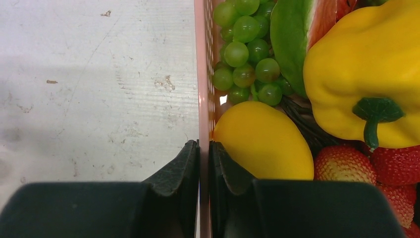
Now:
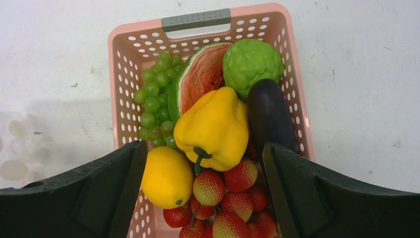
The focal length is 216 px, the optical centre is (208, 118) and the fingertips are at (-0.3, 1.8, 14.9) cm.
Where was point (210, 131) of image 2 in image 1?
out of view
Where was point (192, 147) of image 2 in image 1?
[359, 97]
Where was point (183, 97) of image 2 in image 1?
[316, 14]
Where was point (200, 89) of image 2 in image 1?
[334, 9]
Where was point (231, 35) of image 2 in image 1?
out of view
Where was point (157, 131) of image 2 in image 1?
[248, 75]
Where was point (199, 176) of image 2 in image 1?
[333, 153]
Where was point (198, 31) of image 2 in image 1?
out of view
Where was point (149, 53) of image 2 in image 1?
out of view
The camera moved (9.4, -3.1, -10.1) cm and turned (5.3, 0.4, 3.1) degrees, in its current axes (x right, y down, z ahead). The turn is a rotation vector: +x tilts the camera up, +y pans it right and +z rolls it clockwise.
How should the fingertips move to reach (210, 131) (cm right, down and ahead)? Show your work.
Match in image 1: out of view, so can't triangulate
Depth by eye: about 19.6 cm
Right of the camera = (x - centre x) * depth / focal length = (210 - 208) * 19.6 / 216 = 0.2 cm
Down from the camera = (y - centre y) * depth / focal length = (131 - 118) * 19.6 / 216 = 1.2 cm
From the fingertips = (right, down, depth) - fingertips = (0.2, 1.2, 19.6) - (-0.3, 1.8, 14.9) = (0.5, -0.6, 4.7) cm
Would closing now pinch that exact spot? no
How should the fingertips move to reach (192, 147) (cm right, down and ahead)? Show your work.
Match in image 1: (359, 97)
Lens distortion: small
With the camera's turn undone = (359, 97) rotated by (-5.3, -0.4, -3.1) degrees = (355, 109)
Disparity in x = 355 - 192 = 163 px
Pixels from centre = 355 - 208 = 147 px
Depth = (focal length * move right - pixels from centre * move ahead) / disparity = (216 * 9.4 - 147 * (-10.1)) / 163 = (2030.4 - (-1484.7)) / 163 = 3515.1 / 163 = 21.6 cm
Right of the camera = (x - centre x) * depth / focal length = (192 - 208) * 21.6 / 216 = -1.6 cm
Down from the camera = (y - centre y) * depth / focal length = (147 - 118) * 21.6 / 216 = 2.9 cm
From the fingertips = (right, down, depth) - fingertips = (-1.6, 2.9, 21.6) - (-0.3, 1.8, 14.9) = (-1.3, 1.1, 6.7) cm
Would closing now pinch that exact spot? no
